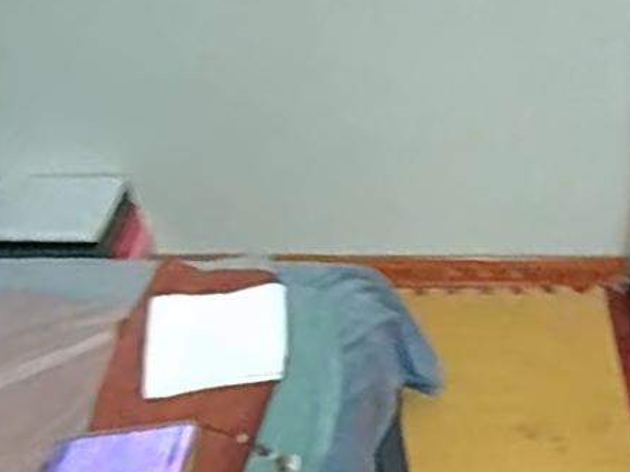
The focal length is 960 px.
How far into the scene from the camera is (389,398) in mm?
1243

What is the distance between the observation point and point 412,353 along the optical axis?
1.260 m

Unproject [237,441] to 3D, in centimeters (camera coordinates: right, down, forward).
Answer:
(-7.3, 19.7, 95.5)

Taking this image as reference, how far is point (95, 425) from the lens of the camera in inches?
40.16

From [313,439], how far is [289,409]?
40 mm

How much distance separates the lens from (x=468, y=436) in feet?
5.727

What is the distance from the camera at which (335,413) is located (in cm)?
105.7

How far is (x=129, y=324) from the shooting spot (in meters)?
1.072

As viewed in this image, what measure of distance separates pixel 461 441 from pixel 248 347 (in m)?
0.826

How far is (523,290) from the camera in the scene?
6.582ft

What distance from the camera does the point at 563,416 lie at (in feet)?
5.767

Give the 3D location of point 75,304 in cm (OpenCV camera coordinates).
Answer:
(-29.3, 8.3, 122.2)

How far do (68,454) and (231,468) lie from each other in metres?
0.166

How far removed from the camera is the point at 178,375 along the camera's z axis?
3.348 feet

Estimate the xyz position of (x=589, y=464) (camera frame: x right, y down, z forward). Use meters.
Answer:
(0.481, 0.398, 1.678)
